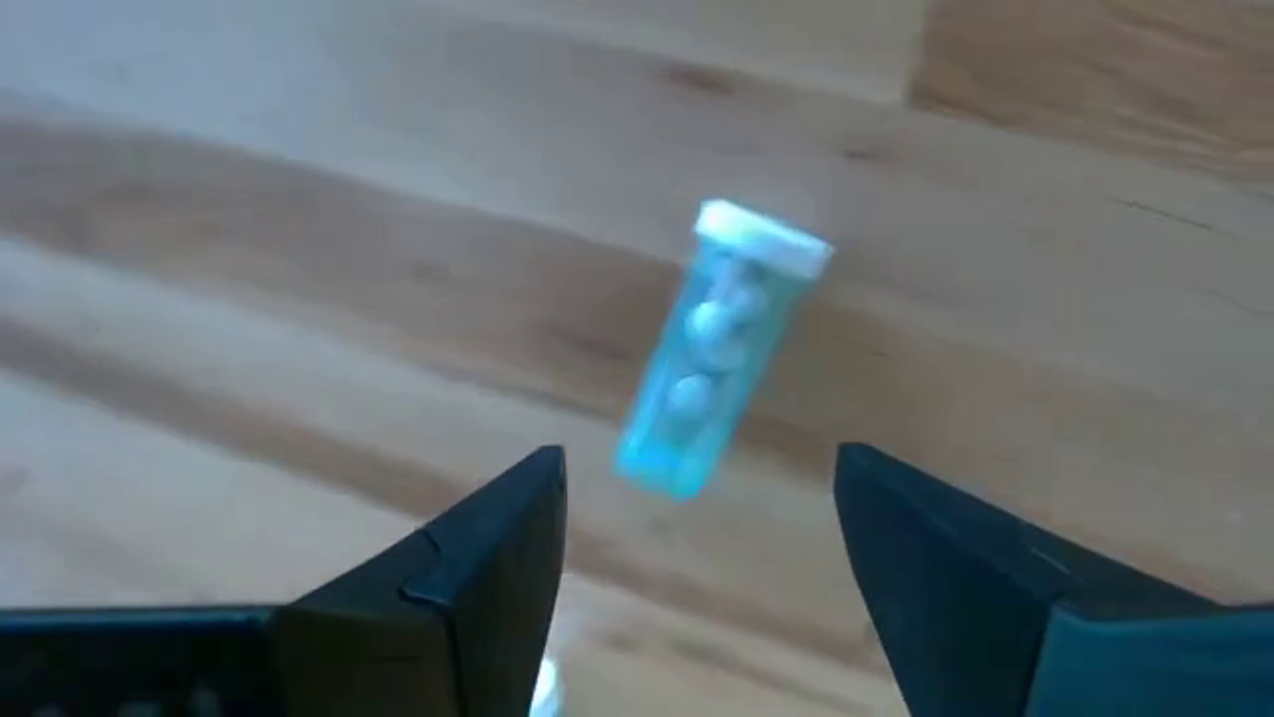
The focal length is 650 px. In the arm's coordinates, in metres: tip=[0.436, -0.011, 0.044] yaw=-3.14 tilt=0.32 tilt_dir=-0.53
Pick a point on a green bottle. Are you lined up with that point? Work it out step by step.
Green bottle: at (713, 371)
Spot straight below the gripper: (748, 397)
Error right in the image ≈ -0.009 m
Error up in the image ≈ 0.006 m
Image right, in the arm's axes = (cos(yaw), sin(yaw)) = (cos(-3.14), sin(-3.14)) = (-1.000, -0.002)
Image up, in the arm's axes = (-sin(yaw), cos(yaw)) = (0.002, -1.000)
Move = error right · image right + error up · image up = -0.009 · (-1.000, -0.002) + 0.006 · (0.002, -1.000) = (0.009, -0.006) m
Goal = tip + move = (0.436, -0.011) + (0.009, -0.006) = (0.445, -0.017) m
Length of the move = √(0.009² + (-0.006)²) = 0.011 m
Lined up (within 0.02 m)? 0.011 < 0.02, so yes
